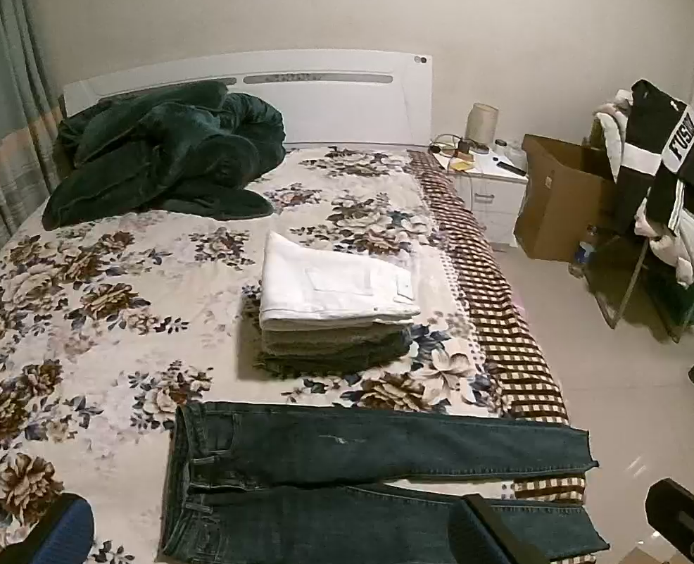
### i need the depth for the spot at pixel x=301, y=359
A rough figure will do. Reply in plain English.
From where the picture was taken, the spot at pixel x=301, y=359 is about 96 centimetres away.

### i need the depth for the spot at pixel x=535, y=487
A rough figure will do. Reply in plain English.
From where the picture was taken, the spot at pixel x=535, y=487 is about 77 centimetres away.

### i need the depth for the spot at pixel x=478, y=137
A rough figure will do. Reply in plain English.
From where the picture was taken, the spot at pixel x=478, y=137 is about 224 centimetres away.

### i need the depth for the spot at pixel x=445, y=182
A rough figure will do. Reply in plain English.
From where the picture was taken, the spot at pixel x=445, y=182 is about 184 centimetres away.

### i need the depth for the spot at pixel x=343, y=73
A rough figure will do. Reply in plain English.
From where the picture was taken, the spot at pixel x=343, y=73 is about 198 centimetres away.

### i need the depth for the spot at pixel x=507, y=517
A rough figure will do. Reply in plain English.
From where the picture was taken, the spot at pixel x=507, y=517 is about 72 centimetres away.

